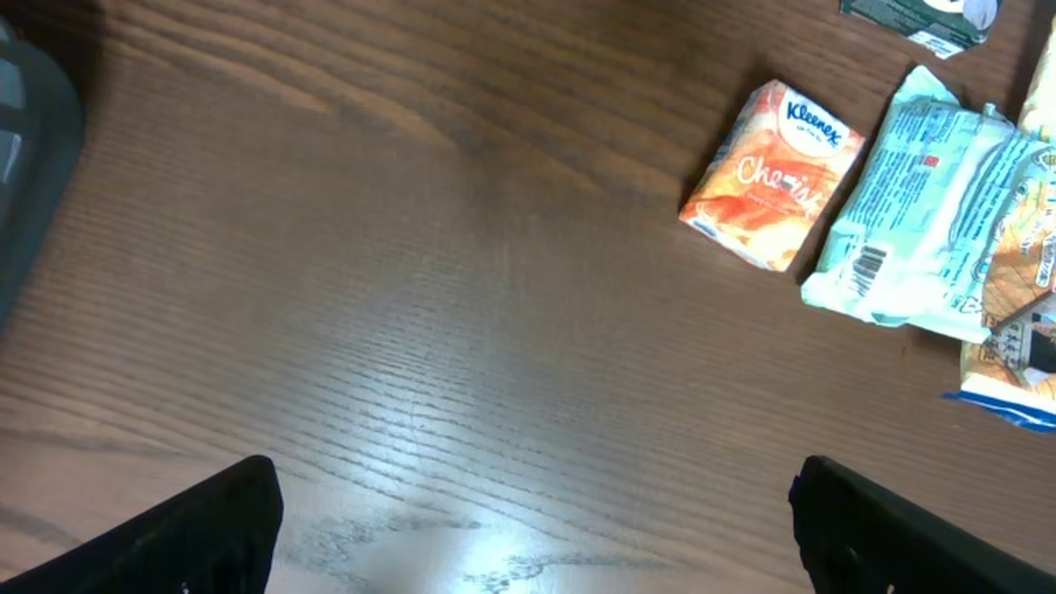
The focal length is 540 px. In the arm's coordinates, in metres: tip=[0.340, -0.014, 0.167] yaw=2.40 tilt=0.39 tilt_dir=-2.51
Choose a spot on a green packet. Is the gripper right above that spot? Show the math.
Green packet: at (908, 254)
Where the gripper would land: (501, 340)
Gap right in the image ≈ 0.180 m
Gap up in the image ≈ 0.046 m
Image right, in the arm's axes = (cos(yaw), sin(yaw)) = (cos(2.40), sin(2.40)) = (-0.737, 0.675)
Image up, in the arm's axes = (-sin(yaw), cos(yaw)) = (-0.675, -0.737)
Move = gap right × image right + gap up × image up = 0.180 × (-0.737, 0.675) + 0.046 × (-0.675, -0.737) = (-0.164, 0.088) m
New position = tip + move = (0.340, -0.014) + (-0.164, 0.088) = (0.176, 0.074) m
Length of the move = √((-0.164)² + 0.088²) = 0.186 m
Lined up (within 0.02 m)? 0.186 ≥ 0.02, so no
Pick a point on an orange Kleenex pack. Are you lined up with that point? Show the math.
Orange Kleenex pack: at (789, 149)
Where the gripper would land: (501, 340)
Gap right in the image ≈ 0.127 m
Gap up in the image ≈ 0.093 m
Image right, in the arm's axes = (cos(yaw), sin(yaw)) = (cos(2.40), sin(2.40)) = (-0.737, 0.675)
Image up, in the arm's axes = (-sin(yaw), cos(yaw)) = (-0.675, -0.737)
Move = gap right × image right + gap up × image up = 0.127 × (-0.737, 0.675) + 0.093 × (-0.675, -0.737) = (-0.156, 0.017) m
New position = tip + move = (0.340, -0.014) + (-0.156, 0.017) = (0.184, 0.003) m
Length of the move = √((-0.156)² + 0.017²) = 0.157 m
Lined up (within 0.02 m)? 0.157 ≥ 0.02, so no
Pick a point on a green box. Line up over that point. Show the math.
Green box: at (947, 25)
Where the gripper would land: (501, 340)
Gap right in the image ≈ 0.206 m
Gap up in the image ≈ 0.154 m
Image right, in the arm's axes = (cos(yaw), sin(yaw)) = (cos(2.40), sin(2.40)) = (-0.737, 0.675)
Image up, in the arm's axes = (-sin(yaw), cos(yaw)) = (-0.675, -0.737)
Move = gap right × image right + gap up × image up = 0.206 × (-0.737, 0.675) + 0.154 × (-0.675, -0.737) = (-0.256, 0.026) m
New position = tip + move = (0.340, -0.014) + (-0.256, 0.026) = (0.084, 0.012) m
Length of the move = √((-0.256)² + 0.026²) = 0.257 m
Lined up before moving (within 0.02 m)? 0.257 ≥ 0.02, so no
